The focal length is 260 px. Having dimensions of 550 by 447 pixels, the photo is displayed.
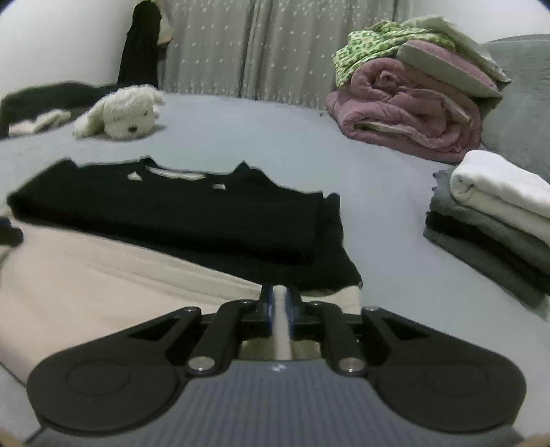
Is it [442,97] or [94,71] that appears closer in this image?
[442,97]

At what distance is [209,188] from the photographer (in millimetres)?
256

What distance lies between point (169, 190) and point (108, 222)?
82mm

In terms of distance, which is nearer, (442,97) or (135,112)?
(135,112)

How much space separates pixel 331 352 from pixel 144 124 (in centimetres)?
54.7

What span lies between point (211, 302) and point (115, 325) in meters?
0.057

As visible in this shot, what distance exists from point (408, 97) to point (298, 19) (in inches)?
66.52

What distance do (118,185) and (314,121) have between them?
0.750 meters

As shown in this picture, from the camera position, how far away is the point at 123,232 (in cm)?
17.5

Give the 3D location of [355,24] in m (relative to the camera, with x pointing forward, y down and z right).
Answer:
(1.553, -1.694, 0.652)

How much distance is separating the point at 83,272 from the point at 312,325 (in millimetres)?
146

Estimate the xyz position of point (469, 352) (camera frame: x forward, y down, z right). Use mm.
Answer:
(50, 35, 53)

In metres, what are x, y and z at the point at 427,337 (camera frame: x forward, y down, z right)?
(0.064, 0.034, 0.046)

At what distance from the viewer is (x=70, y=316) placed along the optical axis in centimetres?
10.4

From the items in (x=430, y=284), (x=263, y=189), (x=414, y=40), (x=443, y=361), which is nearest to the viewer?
(x=443, y=361)

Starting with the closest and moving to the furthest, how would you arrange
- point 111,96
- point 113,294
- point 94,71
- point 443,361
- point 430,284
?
point 443,361
point 113,294
point 430,284
point 111,96
point 94,71

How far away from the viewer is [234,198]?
9.26 inches

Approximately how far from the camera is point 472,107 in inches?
23.09

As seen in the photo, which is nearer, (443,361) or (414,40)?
(443,361)

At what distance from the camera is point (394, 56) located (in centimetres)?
60.7

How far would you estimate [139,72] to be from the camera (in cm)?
175.7

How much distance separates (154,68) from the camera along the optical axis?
1867mm

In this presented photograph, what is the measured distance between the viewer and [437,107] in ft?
2.013
